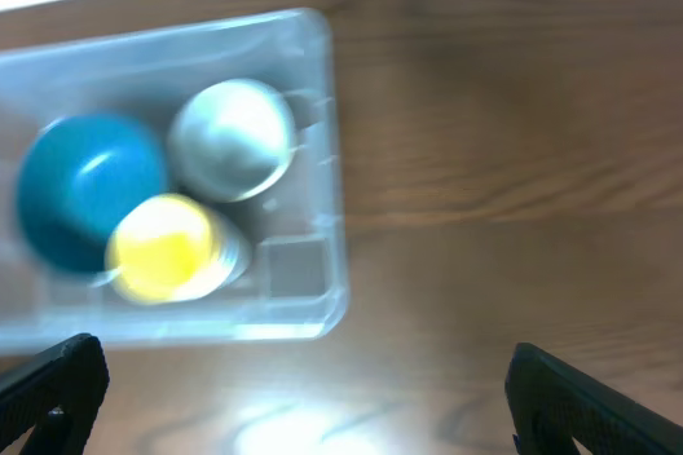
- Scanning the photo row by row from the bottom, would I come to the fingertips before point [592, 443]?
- No
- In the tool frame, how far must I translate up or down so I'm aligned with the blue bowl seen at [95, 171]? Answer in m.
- 0.071 m down
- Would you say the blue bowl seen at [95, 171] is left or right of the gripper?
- Left
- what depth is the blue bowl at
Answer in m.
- Approx. 0.462 m
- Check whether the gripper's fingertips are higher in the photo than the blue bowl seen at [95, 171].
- No
